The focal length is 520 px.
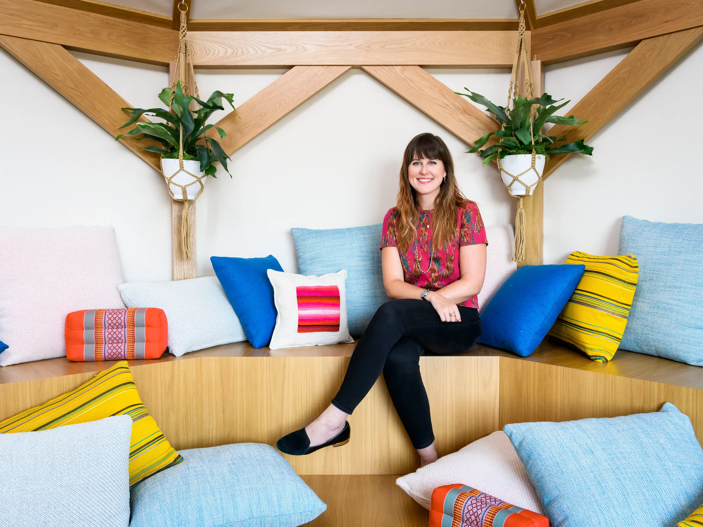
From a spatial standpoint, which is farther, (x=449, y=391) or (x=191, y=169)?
(x=191, y=169)

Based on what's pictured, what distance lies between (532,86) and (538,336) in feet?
4.59

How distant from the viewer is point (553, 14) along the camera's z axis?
2730mm

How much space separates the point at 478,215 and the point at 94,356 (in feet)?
5.76

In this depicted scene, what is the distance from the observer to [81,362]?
217cm

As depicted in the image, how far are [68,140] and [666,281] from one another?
2.83 metres

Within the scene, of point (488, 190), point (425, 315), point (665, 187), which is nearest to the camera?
point (425, 315)

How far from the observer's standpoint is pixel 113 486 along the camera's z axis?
1.39 metres

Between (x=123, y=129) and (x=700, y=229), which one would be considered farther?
(x=123, y=129)

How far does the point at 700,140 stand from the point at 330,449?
2.15m

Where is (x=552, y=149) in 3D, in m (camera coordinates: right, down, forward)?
(1.02, -0.58, 2.64)

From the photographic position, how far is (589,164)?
2733 mm

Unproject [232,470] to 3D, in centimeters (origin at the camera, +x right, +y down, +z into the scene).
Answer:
(-38, 65, 166)

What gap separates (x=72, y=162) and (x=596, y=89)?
2641mm

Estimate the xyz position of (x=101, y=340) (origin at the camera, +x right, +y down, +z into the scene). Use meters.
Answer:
(-1.04, 0.32, 2.19)

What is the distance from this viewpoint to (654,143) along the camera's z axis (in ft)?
8.20

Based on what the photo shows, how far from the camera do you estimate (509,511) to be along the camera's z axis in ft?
4.78

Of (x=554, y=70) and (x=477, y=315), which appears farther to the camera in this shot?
(x=554, y=70)

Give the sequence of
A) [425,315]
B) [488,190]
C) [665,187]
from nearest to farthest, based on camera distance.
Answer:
[425,315] → [665,187] → [488,190]

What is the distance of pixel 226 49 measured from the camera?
9.32ft

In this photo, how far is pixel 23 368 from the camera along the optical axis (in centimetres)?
205

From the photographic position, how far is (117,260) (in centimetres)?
259

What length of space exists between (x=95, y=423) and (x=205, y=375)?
2.33ft
